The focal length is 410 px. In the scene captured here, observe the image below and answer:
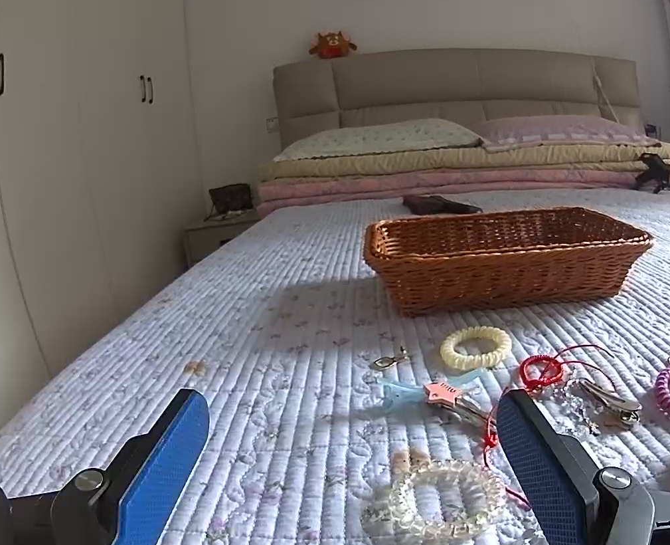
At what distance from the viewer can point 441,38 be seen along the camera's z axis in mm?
1768

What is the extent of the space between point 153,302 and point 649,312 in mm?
579

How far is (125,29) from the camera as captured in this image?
1.35 m

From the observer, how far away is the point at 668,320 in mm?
279

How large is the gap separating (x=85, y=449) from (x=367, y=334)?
0.805ft

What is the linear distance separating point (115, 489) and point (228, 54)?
225.0 centimetres

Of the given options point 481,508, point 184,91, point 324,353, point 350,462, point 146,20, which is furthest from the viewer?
point 184,91

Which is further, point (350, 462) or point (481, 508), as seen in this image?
point (350, 462)

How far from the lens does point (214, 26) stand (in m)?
1.86

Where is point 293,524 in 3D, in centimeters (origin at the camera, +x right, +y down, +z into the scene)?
(-2.0, 11.6, 16.4)

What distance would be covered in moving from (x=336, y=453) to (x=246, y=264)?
46.7 cm

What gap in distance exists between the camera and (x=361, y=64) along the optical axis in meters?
1.74

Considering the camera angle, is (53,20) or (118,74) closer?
(53,20)

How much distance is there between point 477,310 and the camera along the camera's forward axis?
1.197 ft

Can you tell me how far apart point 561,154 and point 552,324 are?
3.810 ft

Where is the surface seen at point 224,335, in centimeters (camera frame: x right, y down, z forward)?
(-10.6, 6.0, 38.1)

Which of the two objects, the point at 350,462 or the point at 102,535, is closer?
the point at 102,535

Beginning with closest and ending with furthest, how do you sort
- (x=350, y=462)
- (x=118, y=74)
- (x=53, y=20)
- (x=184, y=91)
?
(x=350, y=462) < (x=53, y=20) < (x=118, y=74) < (x=184, y=91)

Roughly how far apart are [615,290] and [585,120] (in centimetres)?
131.6

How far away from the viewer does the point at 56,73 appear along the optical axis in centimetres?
100.2

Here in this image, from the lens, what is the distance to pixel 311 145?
4.407ft

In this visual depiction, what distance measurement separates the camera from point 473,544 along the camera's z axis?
13.8 cm

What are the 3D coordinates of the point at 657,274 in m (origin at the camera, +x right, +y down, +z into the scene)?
(0.386, 0.000, 0.383)
